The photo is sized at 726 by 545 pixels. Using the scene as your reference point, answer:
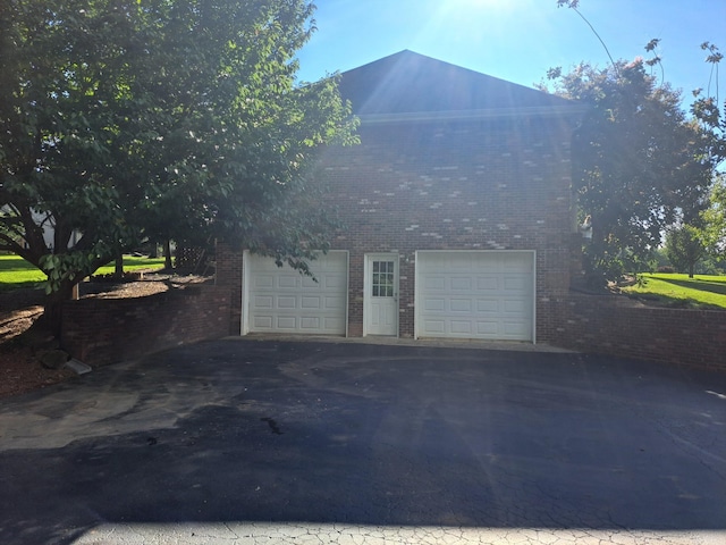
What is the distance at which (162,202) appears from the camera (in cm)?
602

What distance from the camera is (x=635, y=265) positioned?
611 inches

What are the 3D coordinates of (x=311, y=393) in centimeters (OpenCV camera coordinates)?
(-73, 171, 663)

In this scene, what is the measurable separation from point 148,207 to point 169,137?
107cm

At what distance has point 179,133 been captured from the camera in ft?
20.4

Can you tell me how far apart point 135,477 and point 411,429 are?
2724 mm

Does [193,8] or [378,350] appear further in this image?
[378,350]

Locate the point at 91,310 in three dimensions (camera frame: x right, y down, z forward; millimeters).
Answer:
(-4806, 672, 8297)

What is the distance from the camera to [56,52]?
626 centimetres

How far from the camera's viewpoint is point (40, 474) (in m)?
3.94

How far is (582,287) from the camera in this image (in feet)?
39.0

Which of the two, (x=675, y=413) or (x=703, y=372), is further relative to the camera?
(x=703, y=372)

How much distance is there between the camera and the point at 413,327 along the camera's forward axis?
11.7 metres

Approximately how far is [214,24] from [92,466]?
616 centimetres

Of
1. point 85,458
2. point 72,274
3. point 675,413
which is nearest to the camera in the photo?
point 85,458

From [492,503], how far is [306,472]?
1.53m

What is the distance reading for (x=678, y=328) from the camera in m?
8.90

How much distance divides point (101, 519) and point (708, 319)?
9.76 m

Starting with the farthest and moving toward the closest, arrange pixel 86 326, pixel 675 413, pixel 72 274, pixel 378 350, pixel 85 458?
pixel 378 350, pixel 86 326, pixel 72 274, pixel 675 413, pixel 85 458

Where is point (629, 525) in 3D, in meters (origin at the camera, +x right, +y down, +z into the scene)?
(1.84, 1.75, 3.25)

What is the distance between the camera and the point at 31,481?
3.79 m

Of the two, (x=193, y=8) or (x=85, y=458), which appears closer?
(x=85, y=458)

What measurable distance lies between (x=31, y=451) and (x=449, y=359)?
6869 mm
